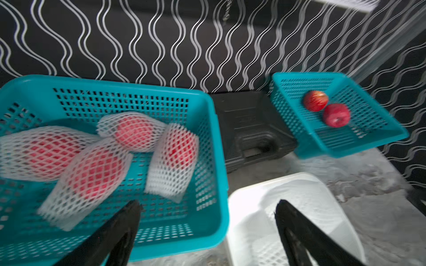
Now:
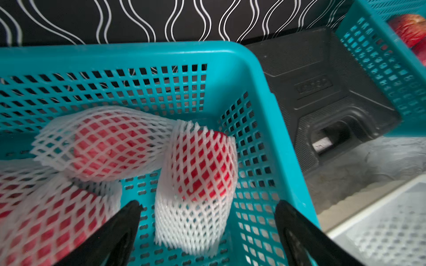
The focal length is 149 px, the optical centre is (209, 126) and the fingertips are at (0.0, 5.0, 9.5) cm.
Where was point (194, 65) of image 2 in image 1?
[182, 99]
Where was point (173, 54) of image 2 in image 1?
[172, 92]
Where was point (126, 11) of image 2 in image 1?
[153, 71]
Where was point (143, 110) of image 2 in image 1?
[152, 117]
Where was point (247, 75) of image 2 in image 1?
[206, 106]
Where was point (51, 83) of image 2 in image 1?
[108, 96]
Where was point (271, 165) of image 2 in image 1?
[211, 151]
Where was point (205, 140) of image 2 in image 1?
[181, 132]
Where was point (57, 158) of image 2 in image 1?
[105, 131]
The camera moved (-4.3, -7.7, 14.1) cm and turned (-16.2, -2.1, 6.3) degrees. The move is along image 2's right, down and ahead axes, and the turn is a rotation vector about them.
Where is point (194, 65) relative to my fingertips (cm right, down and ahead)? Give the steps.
Same point in image 1: (182, 99)
Lens distortion: small
With the camera's turn undone = (182, 99) rotated by (16.2, 2.1, -6.3) degrees = (180, 56)
Parallax in x = 180 - 194 = -14 px
Pixels from centre = 180 - 209 = -29 px
Depth = (focal length × move right - pixels from centre × move ahead) / parallax = (149 × (-4.3) - (-29) × 14.1) / (-14) = (-640.7 - (-408.9)) / (-14) = -231.8 / (-14) = 16.6 cm
Right of the camera ≈ -1.7 cm
Down from the camera ≈ -6.3 cm
Offset = (right, down, depth) - fingertips = (-1.7, -6.3, 16.6) - (0.0, 5.0, 9.5) = (-1.7, -11.3, 7.1) cm
Between the fingers? no
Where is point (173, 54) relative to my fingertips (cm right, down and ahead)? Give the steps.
Same point in image 1: (172, 92)
Lens distortion: small
With the camera's turn undone = (172, 92) rotated by (16.2, 2.1, -6.3) degrees = (168, 49)
Parallax in x = 168 - 173 = -5 px, too small to triangulate
Depth ≈ 14.7 cm
Right of the camera ≈ -3.6 cm
Down from the camera ≈ -6.6 cm
Offset = (right, down, depth) - fingertips = (-3.6, -6.6, 14.7) - (0.0, 5.0, 9.5) = (-3.6, -11.6, 5.2) cm
Between the fingers? no
